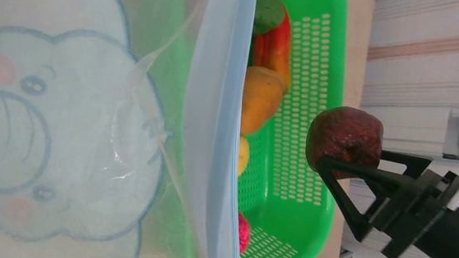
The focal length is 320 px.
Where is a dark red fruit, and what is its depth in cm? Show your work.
Location: (343, 136)
Edges: (342, 106), (345, 161)
Apparent size = √((345 − 342)² + (161 − 106)²) = 55 px
Actual size ≈ 5.3 cm
Distance = focal length × actual size ÷ apparent size = 320 × 5.3 ÷ 55 = 30.8 cm
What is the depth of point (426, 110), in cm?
65.7
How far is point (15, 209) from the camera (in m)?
0.255
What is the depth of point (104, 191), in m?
0.305
